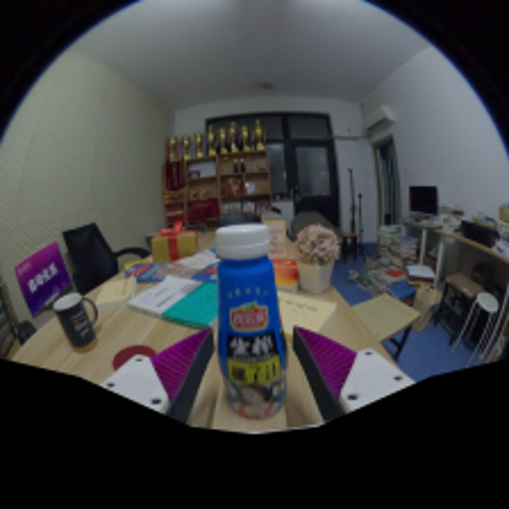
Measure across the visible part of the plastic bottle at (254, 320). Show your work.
True span ≈ 4.7 cm
Endpoints: (218, 322), (279, 320)
Apparent span = √((279 - 218)² + (322 - 320)²) = 61 px
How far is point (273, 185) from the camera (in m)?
3.320
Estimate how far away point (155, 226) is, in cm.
276.5
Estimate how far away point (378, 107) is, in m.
2.170
